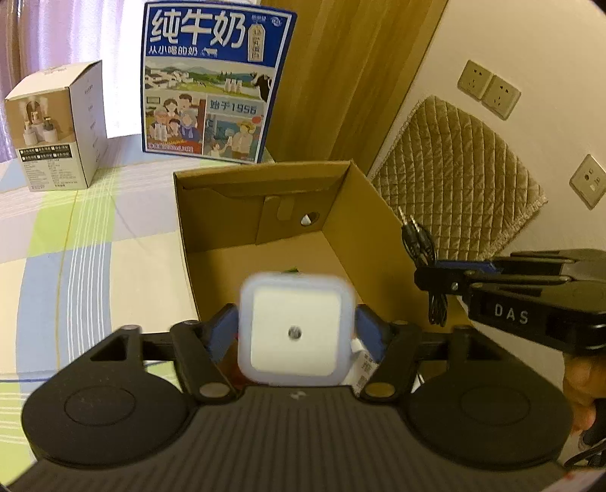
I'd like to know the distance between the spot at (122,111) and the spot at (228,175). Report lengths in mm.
1192 mm
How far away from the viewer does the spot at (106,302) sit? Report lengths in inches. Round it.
10 in
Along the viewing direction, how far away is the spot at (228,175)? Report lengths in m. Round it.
0.27 m
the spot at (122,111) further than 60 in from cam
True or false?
false
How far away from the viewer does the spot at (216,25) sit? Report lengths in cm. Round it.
29 cm
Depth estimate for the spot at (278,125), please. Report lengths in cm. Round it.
63 cm
